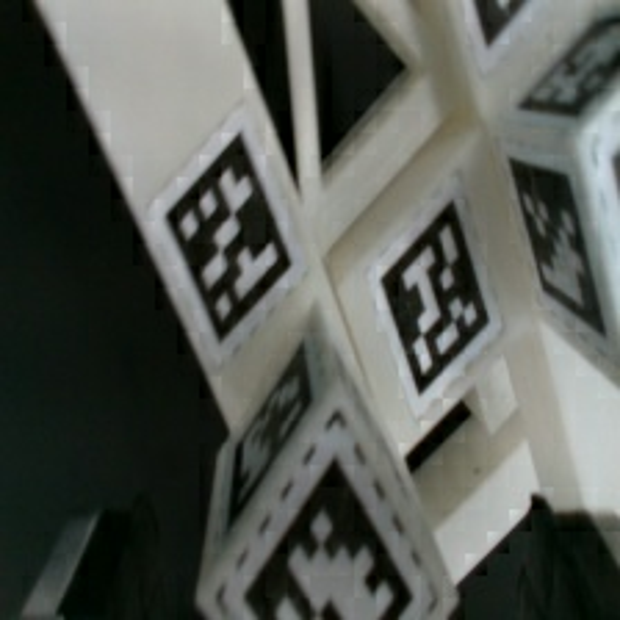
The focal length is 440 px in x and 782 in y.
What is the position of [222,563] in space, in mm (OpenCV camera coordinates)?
(-15, 23, 70)

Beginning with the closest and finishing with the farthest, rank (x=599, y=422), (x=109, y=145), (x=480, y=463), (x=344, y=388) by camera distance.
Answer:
(x=344, y=388)
(x=109, y=145)
(x=599, y=422)
(x=480, y=463)

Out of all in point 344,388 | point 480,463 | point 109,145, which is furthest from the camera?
point 480,463

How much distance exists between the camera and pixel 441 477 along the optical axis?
0.205 m

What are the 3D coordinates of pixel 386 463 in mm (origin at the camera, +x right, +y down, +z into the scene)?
(12, 15, 72)

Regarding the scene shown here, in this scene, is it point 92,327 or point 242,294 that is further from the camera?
point 92,327

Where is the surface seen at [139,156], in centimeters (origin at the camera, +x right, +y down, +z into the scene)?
(-3.6, -1.7, 9.2)

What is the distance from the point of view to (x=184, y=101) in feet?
0.300

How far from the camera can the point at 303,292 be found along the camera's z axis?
0.100m

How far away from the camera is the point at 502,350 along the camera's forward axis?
0.109m

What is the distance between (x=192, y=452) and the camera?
210 mm

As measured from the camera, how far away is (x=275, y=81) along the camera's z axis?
0.184m

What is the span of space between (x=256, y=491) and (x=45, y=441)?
17.1 centimetres

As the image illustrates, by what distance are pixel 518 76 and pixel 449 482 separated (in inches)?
5.00

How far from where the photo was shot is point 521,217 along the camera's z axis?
0.100 m

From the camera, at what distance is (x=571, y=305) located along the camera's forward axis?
9.1cm

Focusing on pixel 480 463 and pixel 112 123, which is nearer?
pixel 112 123

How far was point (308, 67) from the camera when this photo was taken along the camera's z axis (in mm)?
102

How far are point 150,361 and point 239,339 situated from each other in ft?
0.383

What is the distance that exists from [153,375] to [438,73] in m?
0.151

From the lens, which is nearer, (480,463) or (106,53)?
(106,53)

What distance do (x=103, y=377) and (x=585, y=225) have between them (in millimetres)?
190

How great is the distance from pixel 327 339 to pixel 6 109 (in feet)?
0.542
